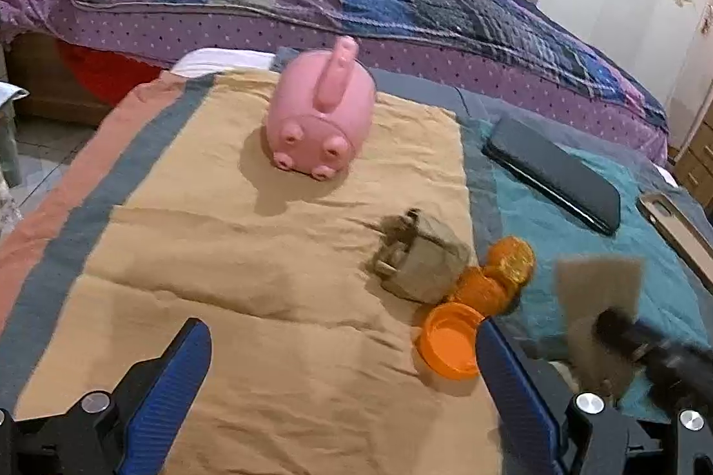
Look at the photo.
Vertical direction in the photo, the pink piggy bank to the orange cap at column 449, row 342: down.
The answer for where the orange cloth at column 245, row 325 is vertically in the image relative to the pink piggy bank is down.
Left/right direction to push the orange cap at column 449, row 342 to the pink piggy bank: left.
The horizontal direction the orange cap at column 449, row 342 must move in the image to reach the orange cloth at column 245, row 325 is left.
